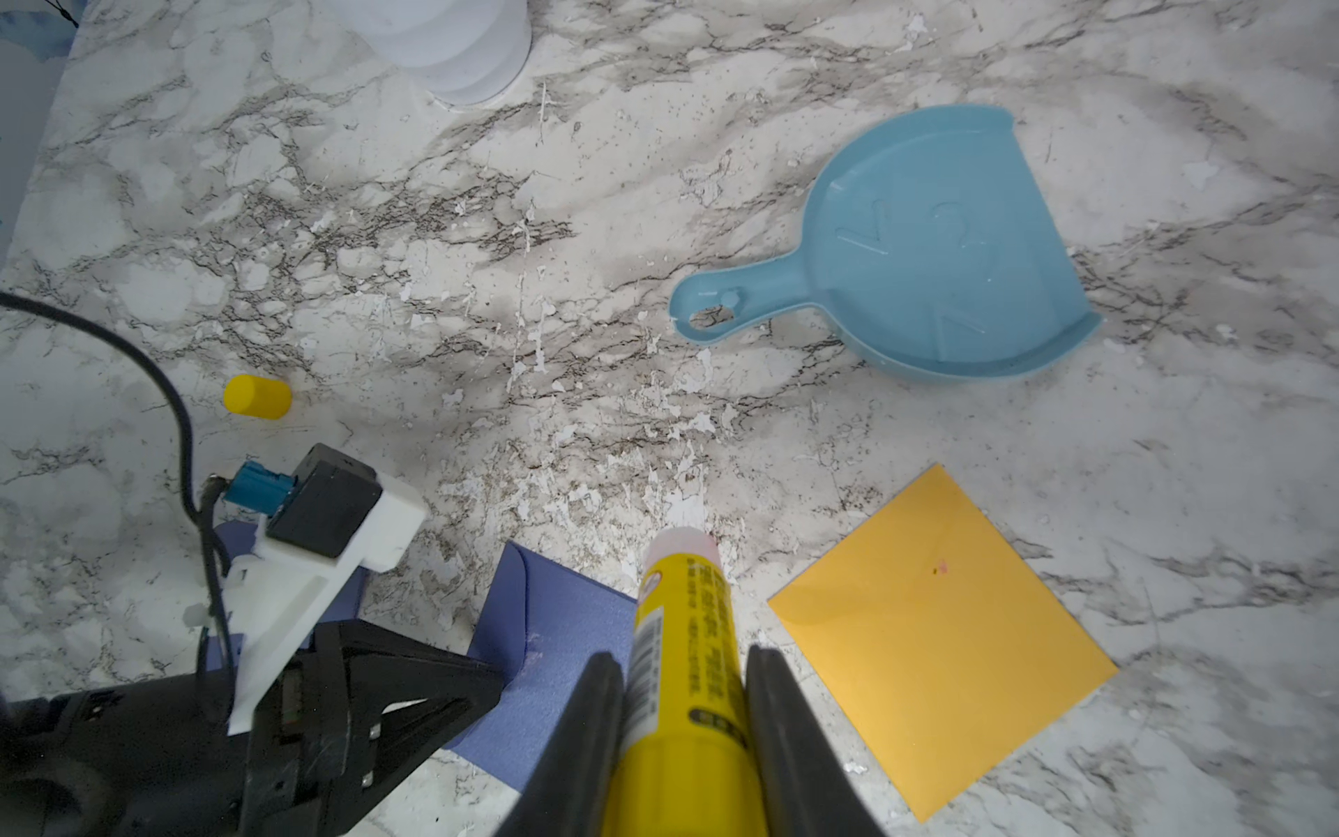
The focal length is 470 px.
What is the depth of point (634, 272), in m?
0.292
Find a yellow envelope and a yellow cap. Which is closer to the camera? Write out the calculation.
Yellow envelope: pixel (950, 655), depth ~ 22.2 cm
Yellow cap: pixel (253, 396), depth ~ 30.7 cm
Comparison: 22.2 < 30.7
Answer: yellow envelope
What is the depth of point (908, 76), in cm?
27.8
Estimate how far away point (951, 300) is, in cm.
24.9
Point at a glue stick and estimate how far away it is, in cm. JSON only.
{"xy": [685, 789], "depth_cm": 5.8}
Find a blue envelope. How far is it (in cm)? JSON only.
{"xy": [551, 617], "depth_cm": 26.3}
